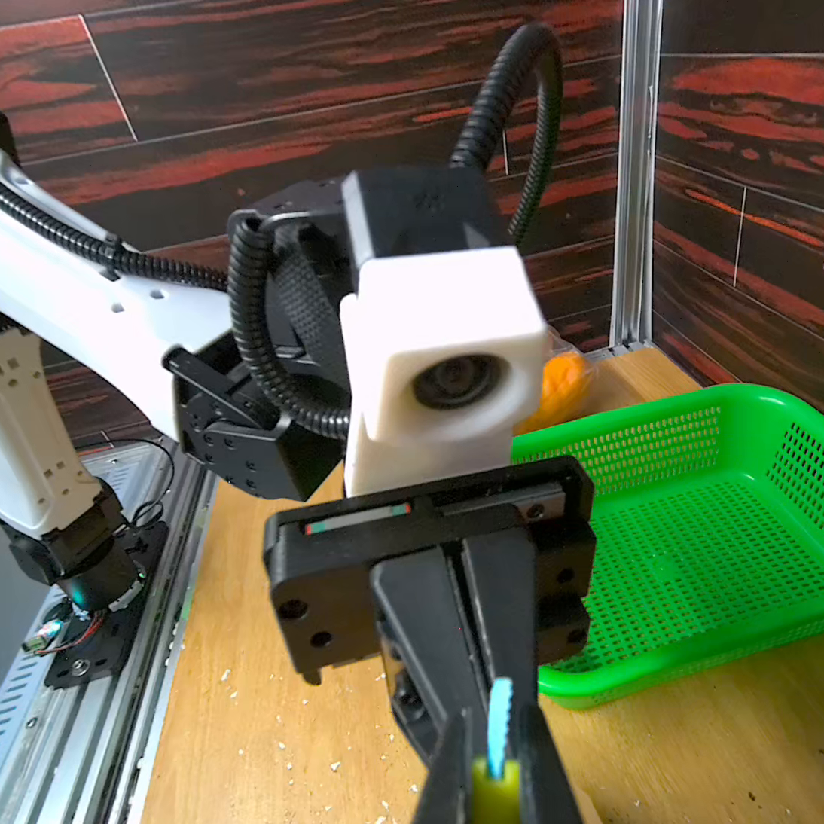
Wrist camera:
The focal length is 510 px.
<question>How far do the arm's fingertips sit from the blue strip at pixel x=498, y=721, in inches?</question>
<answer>0.3</answer>
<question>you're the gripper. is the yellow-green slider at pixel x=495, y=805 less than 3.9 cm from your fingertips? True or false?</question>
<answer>true</answer>
